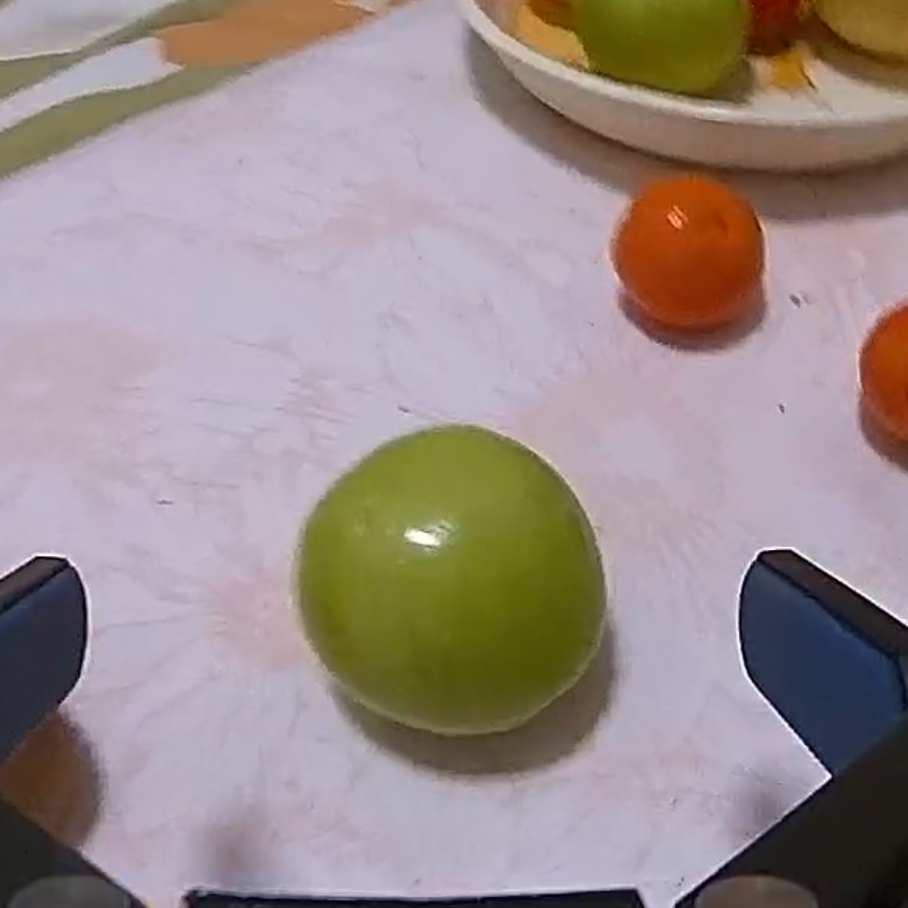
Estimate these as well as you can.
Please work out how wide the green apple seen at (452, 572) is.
approx. 5.3 centimeters
